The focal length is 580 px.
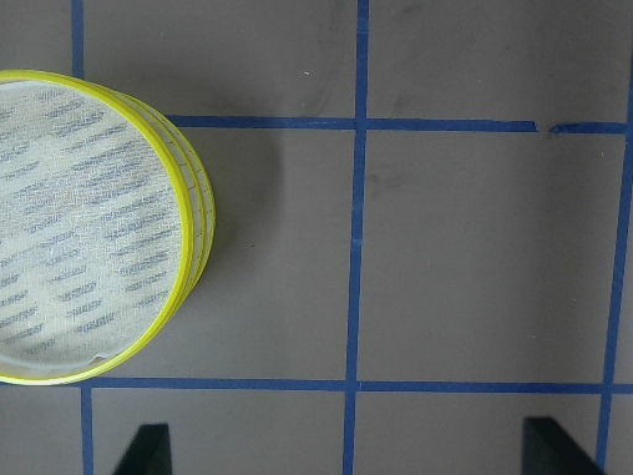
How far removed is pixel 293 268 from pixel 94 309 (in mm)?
172

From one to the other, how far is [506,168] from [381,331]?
182mm

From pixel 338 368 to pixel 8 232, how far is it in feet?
0.98

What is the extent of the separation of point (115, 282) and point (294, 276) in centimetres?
16.0

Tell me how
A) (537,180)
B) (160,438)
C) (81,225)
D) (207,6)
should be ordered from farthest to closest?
(537,180) → (207,6) → (81,225) → (160,438)

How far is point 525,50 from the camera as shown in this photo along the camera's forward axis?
1.609 ft

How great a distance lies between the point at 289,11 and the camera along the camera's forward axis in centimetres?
48.0

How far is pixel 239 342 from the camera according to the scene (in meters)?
0.53

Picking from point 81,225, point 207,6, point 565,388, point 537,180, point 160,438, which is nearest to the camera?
point 160,438

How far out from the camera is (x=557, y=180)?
51.0 cm

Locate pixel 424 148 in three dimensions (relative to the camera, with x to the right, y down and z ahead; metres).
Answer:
(0.094, -0.077, 0.503)

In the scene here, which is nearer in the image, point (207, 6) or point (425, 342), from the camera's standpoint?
point (207, 6)

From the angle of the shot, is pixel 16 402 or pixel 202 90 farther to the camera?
pixel 16 402

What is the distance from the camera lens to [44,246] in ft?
1.38

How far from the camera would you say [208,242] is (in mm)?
469

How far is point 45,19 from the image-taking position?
476mm

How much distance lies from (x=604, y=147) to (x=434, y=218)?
0.16 m

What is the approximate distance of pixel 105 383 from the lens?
0.53 m

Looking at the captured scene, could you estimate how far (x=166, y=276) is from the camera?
0.43 m

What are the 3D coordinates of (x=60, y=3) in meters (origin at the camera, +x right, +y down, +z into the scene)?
(-0.216, -0.198, 0.474)

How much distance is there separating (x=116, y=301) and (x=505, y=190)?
338mm

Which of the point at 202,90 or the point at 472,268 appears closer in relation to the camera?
the point at 202,90

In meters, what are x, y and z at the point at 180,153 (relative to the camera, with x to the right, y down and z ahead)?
(-0.100, -0.061, 0.420)
